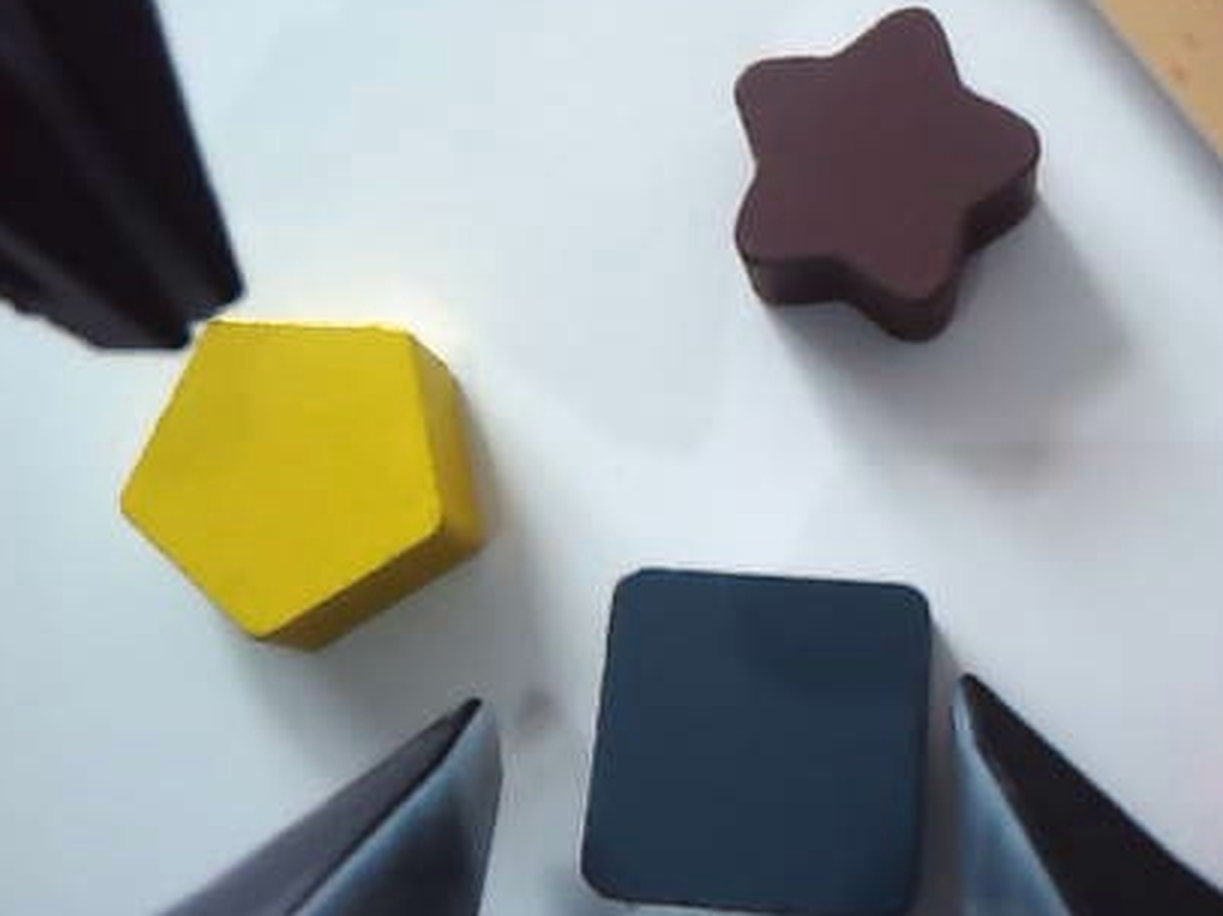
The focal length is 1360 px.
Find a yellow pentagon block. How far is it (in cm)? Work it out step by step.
Location: (308, 482)
Opposite edges: (199, 586), (425, 349)
Size in pixels = √((425 - 199)² + (586 - 349)²) = 327 px
Actual size ≈ 3.4 cm
Depth = focal length · actual size / size in pixels = 1360 · 3.4 / 327 = 14.1 cm
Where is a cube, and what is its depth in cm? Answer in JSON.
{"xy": [758, 737], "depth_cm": 13.4}
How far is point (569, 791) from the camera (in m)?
0.150
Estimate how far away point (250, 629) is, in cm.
14.3
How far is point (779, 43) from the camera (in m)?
0.163
